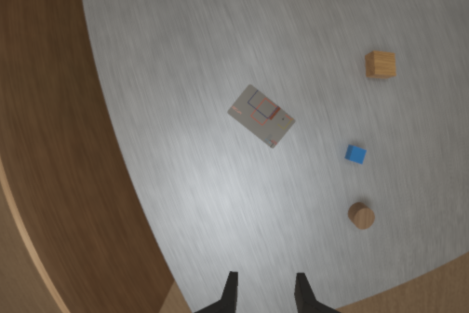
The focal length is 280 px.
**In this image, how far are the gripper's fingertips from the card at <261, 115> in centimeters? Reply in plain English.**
From the end effector fingertips to the card at <261, 115> it is 28.2 cm.

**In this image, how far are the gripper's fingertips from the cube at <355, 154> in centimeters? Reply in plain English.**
From the end effector fingertips to the cube at <355, 154> it is 28.4 cm.

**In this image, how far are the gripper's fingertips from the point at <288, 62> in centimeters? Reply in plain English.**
From the end effector fingertips to the point at <288, 62> it is 32.2 cm.

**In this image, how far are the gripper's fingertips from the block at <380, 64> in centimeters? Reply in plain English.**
From the end effector fingertips to the block at <380, 64> it is 33.7 cm.

